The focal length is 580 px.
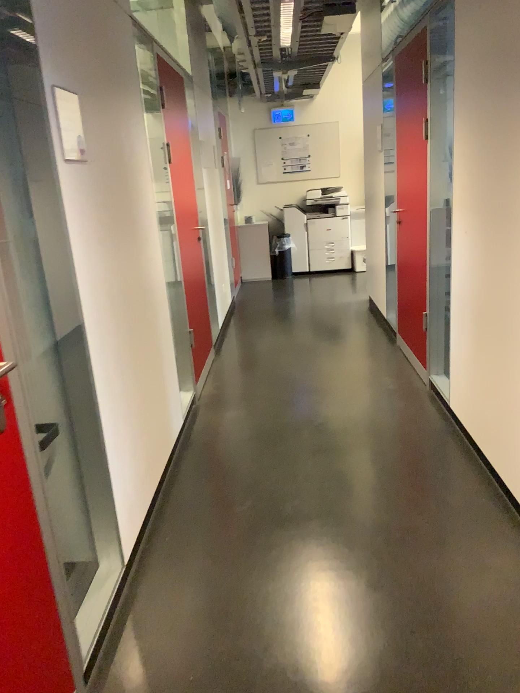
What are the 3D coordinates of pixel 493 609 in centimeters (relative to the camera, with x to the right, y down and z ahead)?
(75, 87, 185)

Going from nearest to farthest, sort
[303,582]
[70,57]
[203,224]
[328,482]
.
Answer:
1. [70,57]
2. [303,582]
3. [328,482]
4. [203,224]

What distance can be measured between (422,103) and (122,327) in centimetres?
238

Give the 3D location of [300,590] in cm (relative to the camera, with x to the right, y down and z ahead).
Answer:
(15, 88, 201)

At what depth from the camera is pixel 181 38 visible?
4.18 metres

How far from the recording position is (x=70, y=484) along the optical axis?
6.90 feet

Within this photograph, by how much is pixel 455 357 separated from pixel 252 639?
1609mm

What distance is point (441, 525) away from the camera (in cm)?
230

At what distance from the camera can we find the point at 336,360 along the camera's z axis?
14.3ft

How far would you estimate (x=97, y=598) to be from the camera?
1958 mm

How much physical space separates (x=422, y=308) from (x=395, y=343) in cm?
101

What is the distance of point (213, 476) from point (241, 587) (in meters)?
0.84

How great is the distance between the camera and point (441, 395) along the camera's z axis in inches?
137

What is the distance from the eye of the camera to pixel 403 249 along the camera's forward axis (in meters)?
4.05

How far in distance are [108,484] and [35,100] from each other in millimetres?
1235

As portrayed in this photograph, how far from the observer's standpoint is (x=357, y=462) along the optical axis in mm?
2836

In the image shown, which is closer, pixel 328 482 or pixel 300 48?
pixel 328 482

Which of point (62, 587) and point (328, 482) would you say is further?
point (328, 482)

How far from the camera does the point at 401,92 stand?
12.5 feet

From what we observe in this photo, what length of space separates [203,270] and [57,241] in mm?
2516

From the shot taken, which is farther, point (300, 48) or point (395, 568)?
point (300, 48)

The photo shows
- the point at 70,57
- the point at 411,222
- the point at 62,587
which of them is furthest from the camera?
the point at 411,222

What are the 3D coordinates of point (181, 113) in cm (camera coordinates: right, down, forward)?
(-54, -158, 404)
